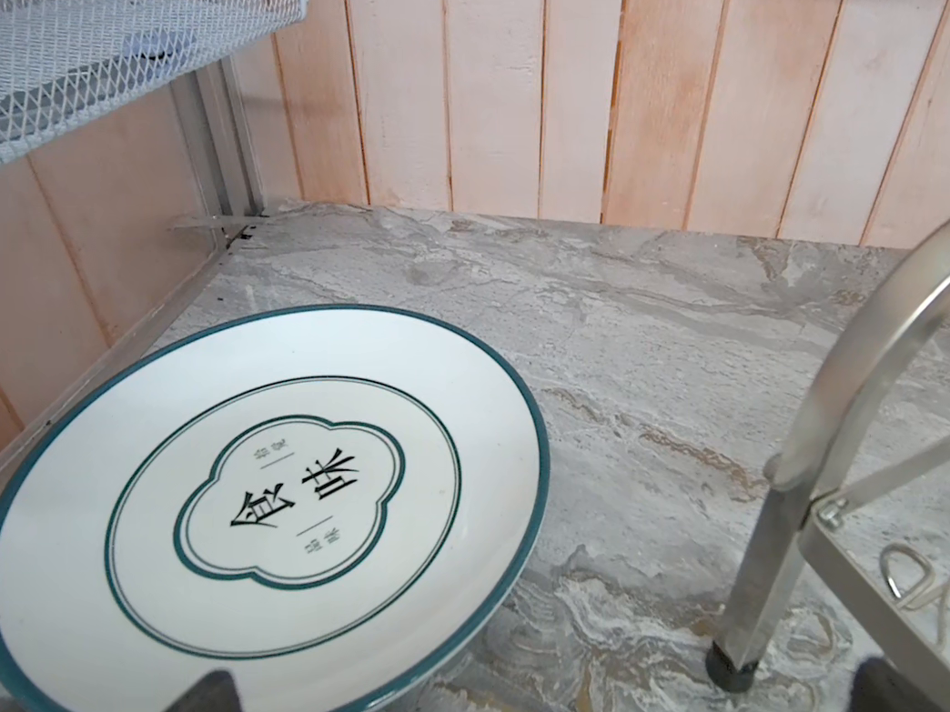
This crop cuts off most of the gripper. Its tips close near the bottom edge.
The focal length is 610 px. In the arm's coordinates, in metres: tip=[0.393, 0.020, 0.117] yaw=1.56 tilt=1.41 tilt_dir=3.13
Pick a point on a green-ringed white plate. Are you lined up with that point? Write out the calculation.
Green-ringed white plate: at (265, 533)
Spot straight below the gripper: below the image
Gap right in the image ≈ -0.101 m
Gap up in the image ≈ 0.107 m
Image right, in the arm's axes = (cos(yaw), sin(yaw)) = (cos(1.56), sin(1.56)) = (0.011, 1.000)
Image up, in the arm's axes = (-sin(yaw), cos(yaw)) = (-1.000, 0.011)
Move = gap right · image right + gap up · image up = -0.101 · (0.011, 1.000) + 0.107 · (-1.000, 0.011) = (-0.108, -0.100) m
New position = tip + move = (0.393, 0.020) + (-0.108, -0.100) = (0.285, -0.080) m
Distance to move = √((-0.108)² + (-0.100)²) = 0.147 m
Lined up (within 0.02 m)? 0.147 ≥ 0.02, so no
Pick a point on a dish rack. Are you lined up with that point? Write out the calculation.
Dish rack: at (761, 571)
Spot straight below the gripper: below the image
Gap right in the image ≈ 0.064 m
Gap up in the image ≈ 0.058 m
Image right, in the arm's axes = (cos(yaw), sin(yaw)) = (cos(1.56), sin(1.56)) = (0.011, 1.000)
Image up, in the arm's axes = (-sin(yaw), cos(yaw)) = (-1.000, 0.011)
Move = gap right · image right + gap up · image up = 0.064 · (0.011, 1.000) + 0.058 · (-1.000, 0.011) = (-0.057, 0.065) m
New position = tip + move = (0.393, 0.020) + (-0.057, 0.065) = (0.336, 0.085) m
Distance to move = √((-0.057)² + 0.065²) = 0.086 m
Lined up (within 0.02 m)? 0.086 ≥ 0.02, so no
